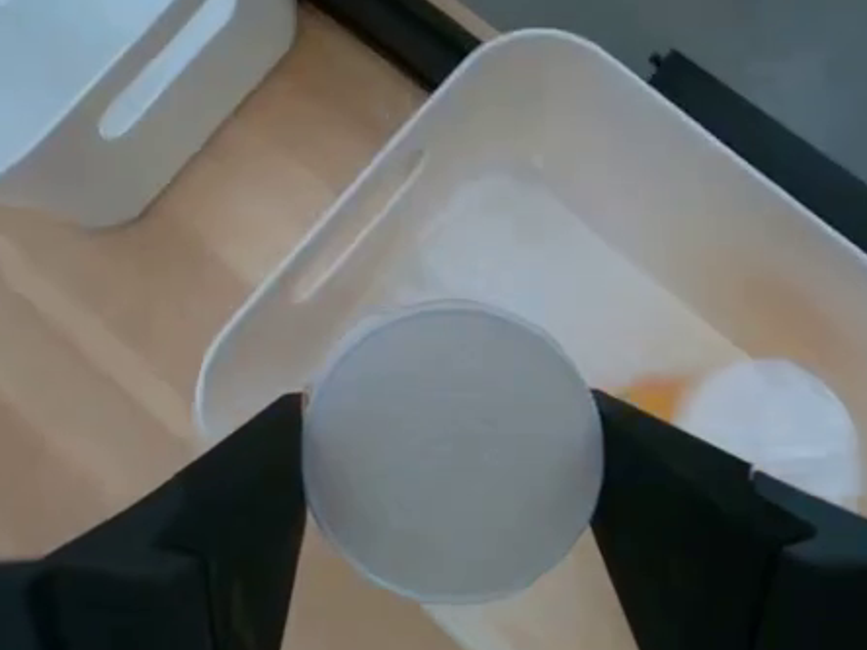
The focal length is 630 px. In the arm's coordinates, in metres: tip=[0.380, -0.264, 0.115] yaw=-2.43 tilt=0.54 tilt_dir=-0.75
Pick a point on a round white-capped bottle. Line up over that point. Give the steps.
Round white-capped bottle: pixel (452, 449)
Going straight down, the gripper lands at: (443, 421)
Gap right in the image ≈ 0.001 m
Gap up in the image ≈ -0.005 m
Image right, in the arm's axes = (cos(yaw), sin(yaw)) = (cos(-2.43), sin(-2.43)) = (-0.757, -0.653)
Image up, in the arm's axes = (-sin(yaw), cos(yaw)) = (0.653, -0.757)
Move = gap right × image right + gap up × image up = 0.001 × (-0.757, -0.653) + (-0.005) × (0.653, -0.757) = (-0.004, 0.003) m
New position = tip + move = (0.380, -0.264) + (-0.004, 0.003) = (0.376, -0.261) m
Length of the move = √((-0.004)² + 0.003²) = 0.005 m
Already lined up (within 0.02 m)? 0.005 < 0.02, so yes
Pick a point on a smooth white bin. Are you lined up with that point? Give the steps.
Smooth white bin: pixel (348, 258)
Going straight down, the gripper lands at: (443, 421)
Gap right in the image ≈ -0.026 m
Gap up in the image ≈ 0.049 m
Image right, in the arm's axes = (cos(yaw), sin(yaw)) = (cos(-2.43), sin(-2.43)) = (-0.757, -0.653)
Image up, in the arm's axes = (-sin(yaw), cos(yaw)) = (0.653, -0.757)
Move = gap right × image right + gap up × image up = -0.026 × (-0.757, -0.653) + 0.049 × (0.653, -0.757) = (0.052, -0.020) m
New position = tip + move = (0.380, -0.264) + (0.052, -0.020) = (0.432, -0.284) m
Length of the move = √(0.052² + (-0.020)²) = 0.056 m
Lined up (within 0.02 m)? 0.056 ≥ 0.02, so no
